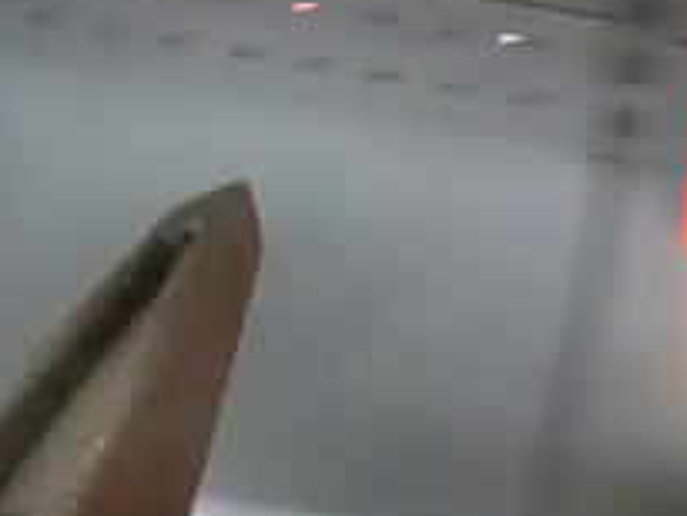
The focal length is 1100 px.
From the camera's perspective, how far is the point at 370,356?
1.164 ft

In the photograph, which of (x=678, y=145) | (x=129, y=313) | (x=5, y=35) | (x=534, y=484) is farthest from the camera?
(x=5, y=35)

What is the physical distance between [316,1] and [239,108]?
0.174 ft

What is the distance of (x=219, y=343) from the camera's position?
0.115 metres

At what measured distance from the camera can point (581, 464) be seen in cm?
32.2

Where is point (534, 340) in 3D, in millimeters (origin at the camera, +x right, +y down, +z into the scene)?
(62, 27, 352)

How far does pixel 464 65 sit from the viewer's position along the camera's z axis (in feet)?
1.311

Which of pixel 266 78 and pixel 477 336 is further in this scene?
pixel 266 78

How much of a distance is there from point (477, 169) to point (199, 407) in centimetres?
30.3

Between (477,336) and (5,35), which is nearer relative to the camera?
(477,336)

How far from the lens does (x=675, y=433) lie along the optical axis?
32.5 centimetres

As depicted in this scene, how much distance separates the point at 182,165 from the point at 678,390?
19.4cm

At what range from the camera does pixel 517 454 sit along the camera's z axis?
0.326m

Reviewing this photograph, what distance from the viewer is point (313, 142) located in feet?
1.371

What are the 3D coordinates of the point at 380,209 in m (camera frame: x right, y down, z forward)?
(0.015, -0.017, 0.394)

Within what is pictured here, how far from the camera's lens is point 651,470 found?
317 millimetres

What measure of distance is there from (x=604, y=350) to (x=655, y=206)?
65 mm

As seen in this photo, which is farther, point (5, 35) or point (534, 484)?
point (5, 35)

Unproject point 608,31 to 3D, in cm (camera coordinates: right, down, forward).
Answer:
(9.0, -7.8, 36.5)

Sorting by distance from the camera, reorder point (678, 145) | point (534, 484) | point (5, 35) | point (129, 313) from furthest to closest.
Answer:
1. point (5, 35)
2. point (678, 145)
3. point (534, 484)
4. point (129, 313)

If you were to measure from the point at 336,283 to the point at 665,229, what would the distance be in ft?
0.377

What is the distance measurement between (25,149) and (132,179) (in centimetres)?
4.2

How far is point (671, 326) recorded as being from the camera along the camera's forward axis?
349mm
